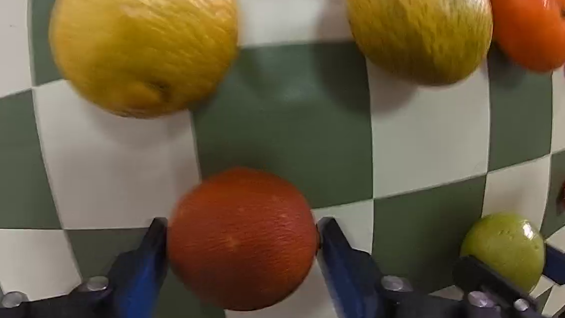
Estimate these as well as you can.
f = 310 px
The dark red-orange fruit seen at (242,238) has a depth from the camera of 9.2 cm.
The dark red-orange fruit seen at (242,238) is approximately 5.1 cm in width.
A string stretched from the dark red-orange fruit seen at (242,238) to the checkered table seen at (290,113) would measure 6.0 cm.
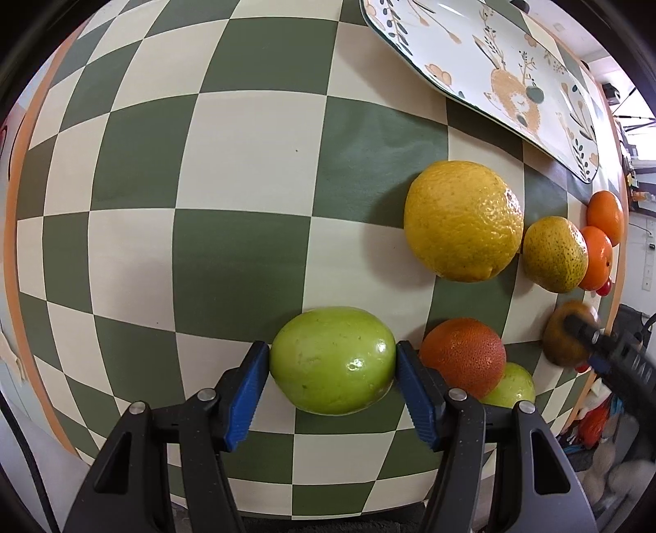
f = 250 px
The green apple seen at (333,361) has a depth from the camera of 10.0 cm.
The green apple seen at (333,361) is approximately 5.8 cm in width.
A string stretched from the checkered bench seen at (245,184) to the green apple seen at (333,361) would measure 9.9 cm.
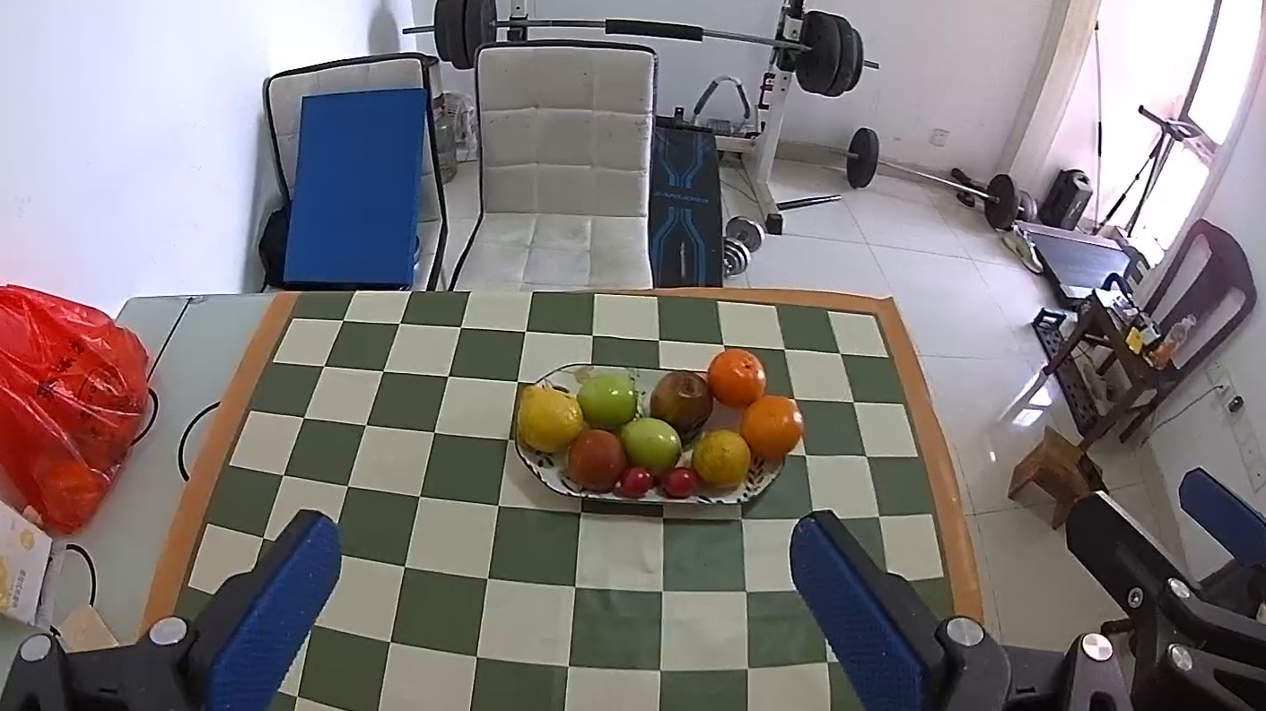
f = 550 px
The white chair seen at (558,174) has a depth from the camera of 123.6 cm.
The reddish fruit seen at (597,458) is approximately 5.2 cm in width.
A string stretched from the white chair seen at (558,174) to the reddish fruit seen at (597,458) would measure 90.7 cm.
